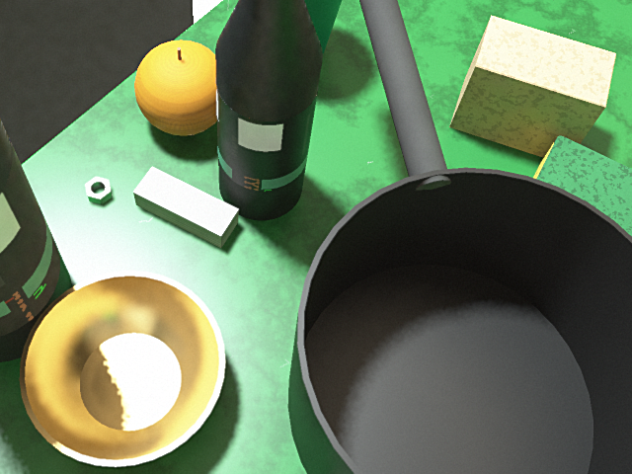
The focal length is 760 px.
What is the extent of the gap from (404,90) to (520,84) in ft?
0.41

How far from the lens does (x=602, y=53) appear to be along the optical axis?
0.54 m

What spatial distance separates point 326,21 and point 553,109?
0.564ft

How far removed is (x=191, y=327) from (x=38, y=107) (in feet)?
2.08

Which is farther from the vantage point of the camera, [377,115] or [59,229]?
[377,115]

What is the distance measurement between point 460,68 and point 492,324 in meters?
0.22

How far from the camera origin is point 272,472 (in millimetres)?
448

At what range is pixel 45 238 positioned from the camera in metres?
0.42

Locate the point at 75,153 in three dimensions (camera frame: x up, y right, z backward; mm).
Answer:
(60, -173, -538)

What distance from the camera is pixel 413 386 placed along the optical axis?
0.48 meters

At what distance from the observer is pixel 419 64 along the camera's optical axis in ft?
1.99

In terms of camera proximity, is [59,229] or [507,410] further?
[59,229]

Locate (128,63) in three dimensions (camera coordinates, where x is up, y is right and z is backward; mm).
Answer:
(253, -273, -1093)

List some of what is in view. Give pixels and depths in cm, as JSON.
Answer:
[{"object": "nut", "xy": [96, 185], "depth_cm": 52.2}, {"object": "bowl", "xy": [121, 368], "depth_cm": 46.3}, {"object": "block", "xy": [187, 206], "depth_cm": 50.6}, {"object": "box", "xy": [532, 88], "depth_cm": 51.9}]

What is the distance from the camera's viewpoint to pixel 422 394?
0.48 m

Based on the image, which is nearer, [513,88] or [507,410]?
[507,410]

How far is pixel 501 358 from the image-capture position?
0.49m

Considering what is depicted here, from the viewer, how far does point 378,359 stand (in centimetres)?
48.3
